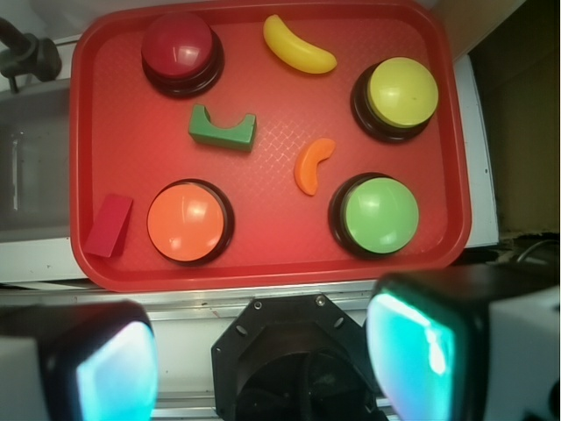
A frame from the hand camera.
How broad is the orange button at [188, 222]? Reply in plain English.
To fit around the orange button at [188, 222], the fingers should spread 7.0 centimetres.

At what distance from the camera does the red tray appear? Reply in plain English.
The red tray appears at a camera distance of 29.2 centimetres.

What depth does the camera see the red button at [181, 48] at? Reply in plain English.
The depth at the red button at [181, 48] is 27.1 centimetres.

Need depth of the green button at [379, 214] from the camera. Reply in plain English.
Seen from the camera, the green button at [379, 214] lies at a depth of 26.1 centimetres.

